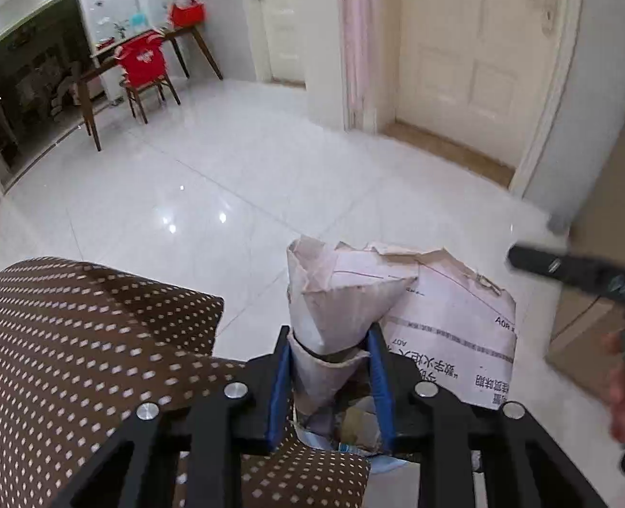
the spot at pixel (540, 202) vs the crumpled torn paper parcel at (403, 318) nearer: The crumpled torn paper parcel at (403, 318).
the spot at pixel (442, 290) vs the spot at pixel (188, 122) nearer: The spot at pixel (442, 290).
the spot at pixel (506, 128) vs the spot at pixel (294, 91) nearer: The spot at pixel (506, 128).
